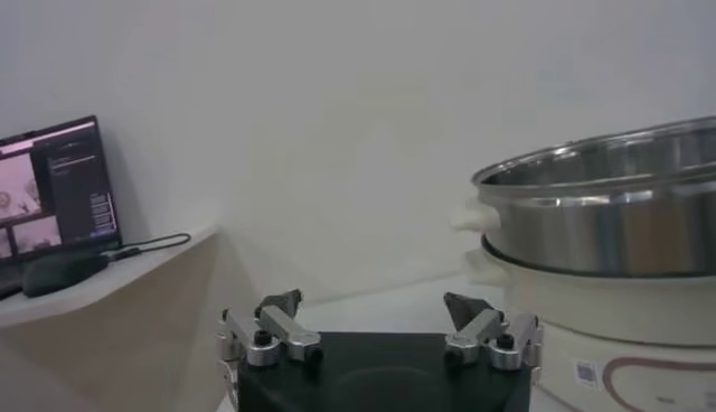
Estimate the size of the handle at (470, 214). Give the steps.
True size ≈ 4.8 cm
Opposite edges: (451, 214), (498, 214)
Size in the image = 498 - 451 = 47 px
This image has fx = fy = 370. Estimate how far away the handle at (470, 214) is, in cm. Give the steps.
Distance = focal length × true size / size in the image = 370 × 4.8 / 47 = 37.8 cm
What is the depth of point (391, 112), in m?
0.668
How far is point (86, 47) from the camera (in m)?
0.709
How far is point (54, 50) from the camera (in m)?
0.716
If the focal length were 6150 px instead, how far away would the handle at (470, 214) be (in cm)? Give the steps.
Distance = focal length × true size / size in the image = 6150 × 4.8 / 47 = 628.1 cm
